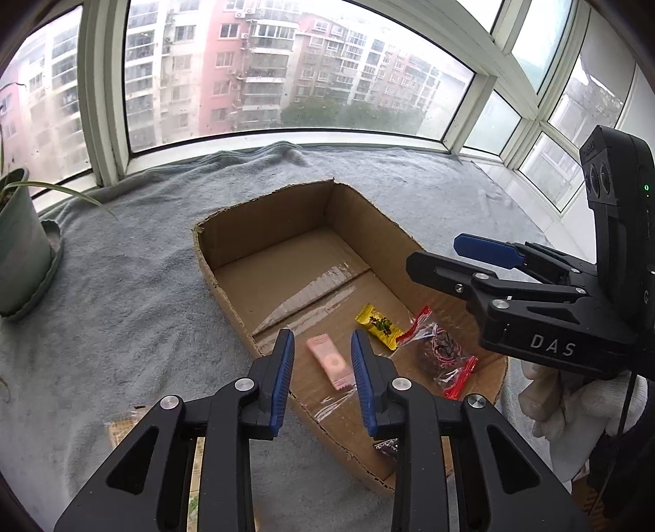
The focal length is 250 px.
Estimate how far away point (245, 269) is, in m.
0.234
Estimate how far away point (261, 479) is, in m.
0.132
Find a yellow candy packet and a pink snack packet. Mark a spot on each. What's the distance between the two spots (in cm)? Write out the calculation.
Yellow candy packet: pixel (378, 325), depth ≈ 22.3 cm
Pink snack packet: pixel (330, 361), depth ≈ 19.9 cm
Offset across the image ≈ 5.1 cm
Depth offset = 22.3 - 19.9 = 2.4 cm
Distance = sqrt(offset across the image^2 + depth offset^2) = sqrt(5.1^2 + 2.4^2) = 5.6 cm
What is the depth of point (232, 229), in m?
0.209
